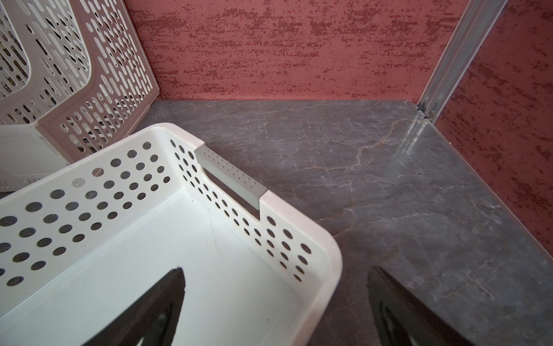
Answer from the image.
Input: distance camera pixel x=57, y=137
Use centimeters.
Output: About 21.6 cm.
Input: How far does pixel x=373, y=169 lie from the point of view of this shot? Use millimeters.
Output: About 270 mm.
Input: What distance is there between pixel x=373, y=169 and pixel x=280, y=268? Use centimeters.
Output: About 18.5 cm.
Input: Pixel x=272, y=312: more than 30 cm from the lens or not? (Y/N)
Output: N.
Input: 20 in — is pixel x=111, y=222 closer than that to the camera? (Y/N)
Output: Y.
